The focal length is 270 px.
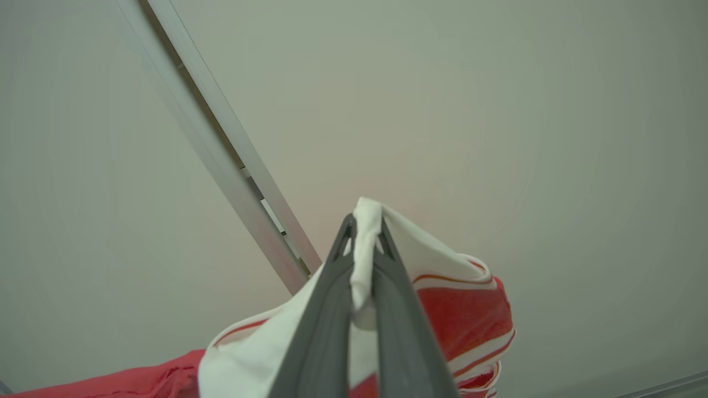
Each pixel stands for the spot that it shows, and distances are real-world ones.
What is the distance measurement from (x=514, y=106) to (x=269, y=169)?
357mm

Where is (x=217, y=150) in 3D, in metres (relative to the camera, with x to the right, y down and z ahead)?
(-0.211, -0.074, 0.422)

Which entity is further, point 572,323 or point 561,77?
point 572,323

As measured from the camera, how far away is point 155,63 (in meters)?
0.391

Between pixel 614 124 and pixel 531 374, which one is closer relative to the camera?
pixel 614 124

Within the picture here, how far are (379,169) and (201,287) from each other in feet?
1.286

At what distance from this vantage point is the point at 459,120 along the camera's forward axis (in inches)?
14.52

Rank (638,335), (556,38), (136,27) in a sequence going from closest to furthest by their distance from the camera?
(556,38) < (136,27) < (638,335)

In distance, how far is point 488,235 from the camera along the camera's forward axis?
16.09 inches

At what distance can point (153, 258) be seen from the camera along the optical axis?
493 millimetres

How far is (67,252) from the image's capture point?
0.516 meters

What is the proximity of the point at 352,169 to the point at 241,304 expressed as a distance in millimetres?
326

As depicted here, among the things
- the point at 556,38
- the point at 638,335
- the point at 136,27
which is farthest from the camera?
the point at 638,335

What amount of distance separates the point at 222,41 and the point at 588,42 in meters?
0.476

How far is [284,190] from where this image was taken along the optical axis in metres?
0.429

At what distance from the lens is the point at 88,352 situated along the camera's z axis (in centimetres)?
59.2

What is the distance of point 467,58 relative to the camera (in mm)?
346

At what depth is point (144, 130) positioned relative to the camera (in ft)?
1.405

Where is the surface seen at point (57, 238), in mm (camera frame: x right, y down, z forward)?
(-581, 80, 510)

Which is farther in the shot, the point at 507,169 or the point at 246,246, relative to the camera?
the point at 246,246

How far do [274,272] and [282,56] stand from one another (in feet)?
1.120

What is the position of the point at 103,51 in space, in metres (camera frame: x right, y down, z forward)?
(-0.387, -0.227, 0.403)

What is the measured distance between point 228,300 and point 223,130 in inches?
12.07
